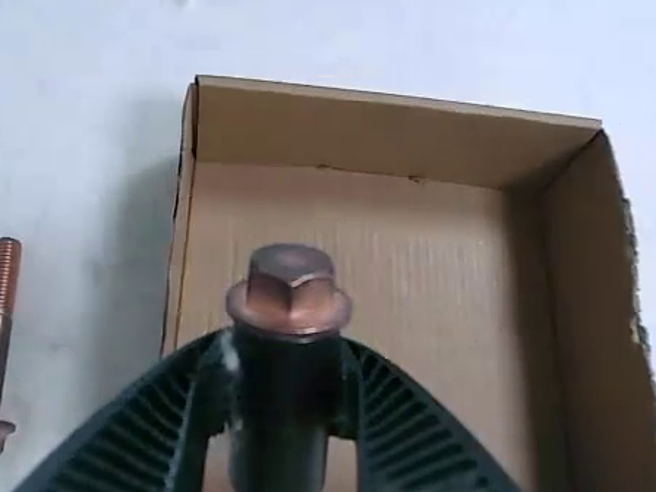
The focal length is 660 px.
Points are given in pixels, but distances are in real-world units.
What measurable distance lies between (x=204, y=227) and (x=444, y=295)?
99 millimetres

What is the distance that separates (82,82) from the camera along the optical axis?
0.271 m

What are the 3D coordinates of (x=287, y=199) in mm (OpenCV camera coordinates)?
(-16, -19, 267)

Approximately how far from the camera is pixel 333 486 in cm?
22.5

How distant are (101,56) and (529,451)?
0.765 ft

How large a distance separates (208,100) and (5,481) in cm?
14.3

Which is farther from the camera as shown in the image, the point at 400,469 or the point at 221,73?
the point at 221,73

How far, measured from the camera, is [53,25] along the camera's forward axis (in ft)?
0.912

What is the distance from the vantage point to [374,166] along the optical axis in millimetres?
274

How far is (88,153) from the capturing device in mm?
260

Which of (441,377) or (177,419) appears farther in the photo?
(441,377)

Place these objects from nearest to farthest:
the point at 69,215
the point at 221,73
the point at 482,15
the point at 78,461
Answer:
the point at 78,461
the point at 69,215
the point at 221,73
the point at 482,15

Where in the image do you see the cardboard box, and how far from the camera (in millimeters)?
[396, 131], 251 millimeters

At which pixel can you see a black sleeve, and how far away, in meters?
(280, 437), 0.116 meters

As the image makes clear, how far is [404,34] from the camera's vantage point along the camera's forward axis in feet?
1.026

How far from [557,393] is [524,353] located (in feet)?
0.061

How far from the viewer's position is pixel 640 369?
0.733ft

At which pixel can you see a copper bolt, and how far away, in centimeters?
(286, 289), 10.2 centimeters

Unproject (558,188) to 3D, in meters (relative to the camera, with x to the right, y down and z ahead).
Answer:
(0.094, -0.024, 0.274)

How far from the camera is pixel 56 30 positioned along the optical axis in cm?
27.8
